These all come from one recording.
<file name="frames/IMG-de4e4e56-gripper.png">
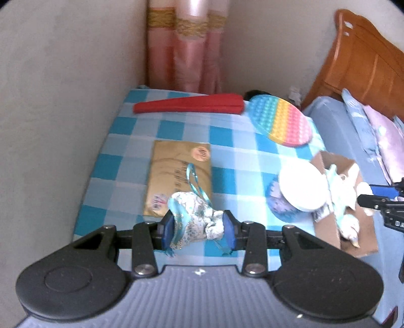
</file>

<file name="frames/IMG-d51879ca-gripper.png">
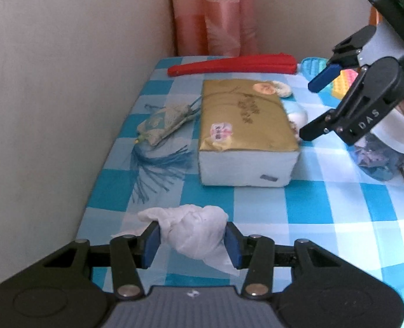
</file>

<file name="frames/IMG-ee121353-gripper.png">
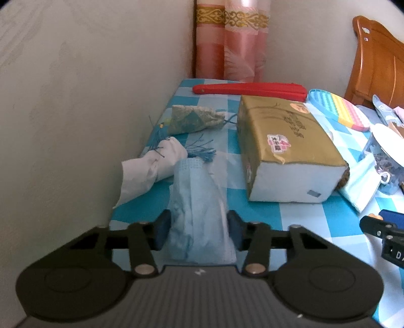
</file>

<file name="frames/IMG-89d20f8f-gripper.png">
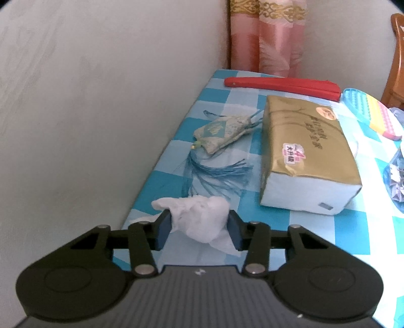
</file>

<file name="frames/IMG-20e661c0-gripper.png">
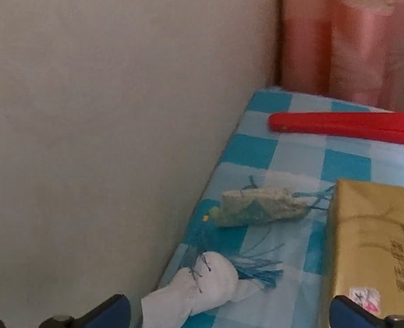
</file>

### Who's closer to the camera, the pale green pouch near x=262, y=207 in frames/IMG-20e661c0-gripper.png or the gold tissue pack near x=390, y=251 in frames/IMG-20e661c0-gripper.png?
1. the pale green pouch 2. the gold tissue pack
2

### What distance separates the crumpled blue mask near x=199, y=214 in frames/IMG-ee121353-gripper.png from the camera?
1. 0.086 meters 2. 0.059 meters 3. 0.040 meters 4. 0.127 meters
4

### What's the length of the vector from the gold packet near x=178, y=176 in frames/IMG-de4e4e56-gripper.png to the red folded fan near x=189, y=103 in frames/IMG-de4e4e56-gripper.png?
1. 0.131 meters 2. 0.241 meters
2

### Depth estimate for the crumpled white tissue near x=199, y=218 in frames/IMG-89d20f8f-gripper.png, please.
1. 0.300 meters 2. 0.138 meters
2

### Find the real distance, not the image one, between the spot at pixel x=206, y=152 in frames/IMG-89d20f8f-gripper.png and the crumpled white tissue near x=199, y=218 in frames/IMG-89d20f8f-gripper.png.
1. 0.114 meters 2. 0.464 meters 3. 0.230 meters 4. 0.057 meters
1

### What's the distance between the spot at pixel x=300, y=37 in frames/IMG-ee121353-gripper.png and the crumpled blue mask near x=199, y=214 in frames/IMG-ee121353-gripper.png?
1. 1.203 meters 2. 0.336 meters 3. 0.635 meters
1

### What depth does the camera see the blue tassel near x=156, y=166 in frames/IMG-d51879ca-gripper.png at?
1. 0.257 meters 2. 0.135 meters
1

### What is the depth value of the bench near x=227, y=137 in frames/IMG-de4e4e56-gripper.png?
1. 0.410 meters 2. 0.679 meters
1

